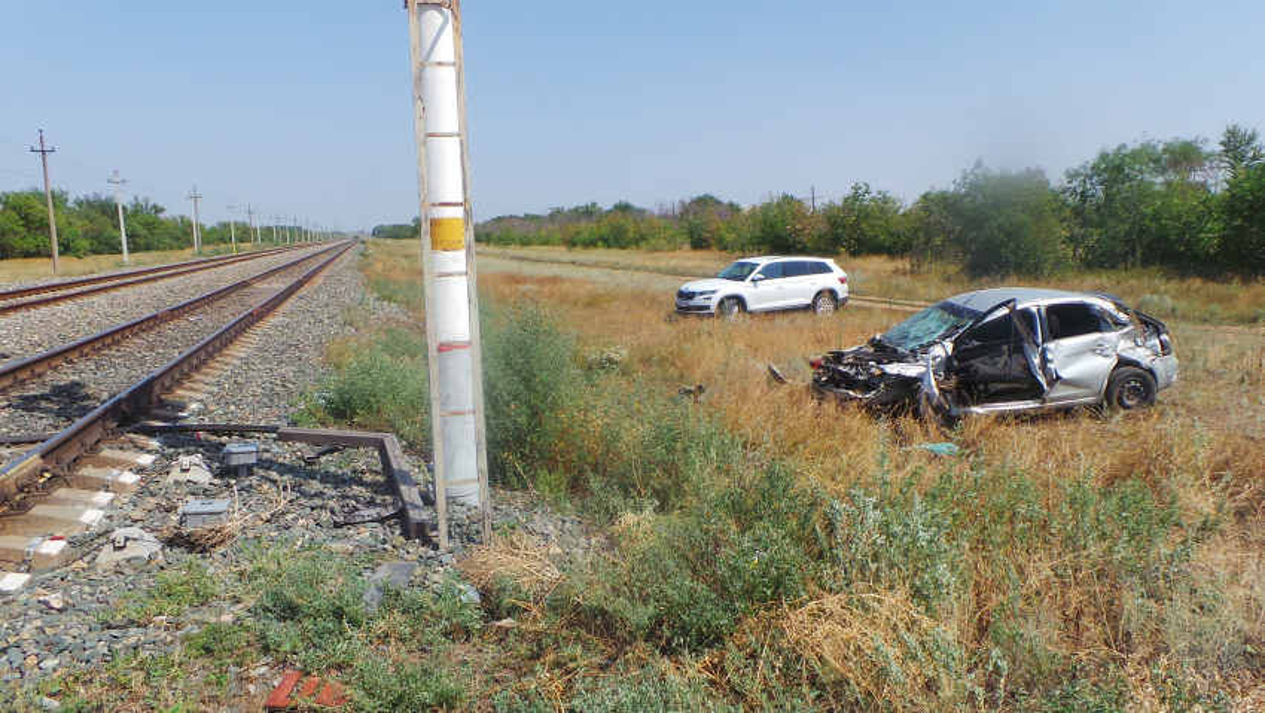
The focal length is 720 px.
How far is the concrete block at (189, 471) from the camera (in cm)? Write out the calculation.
Edges: (168, 475), (212, 477)
Physical size ≈ 37.1 cm
Size in the image = √((212 − 168)² + (477 − 475)²) = 44 px
Depth = focal length × physical size / size in the image = 720 × 37.1 / 44 = 607.1 cm
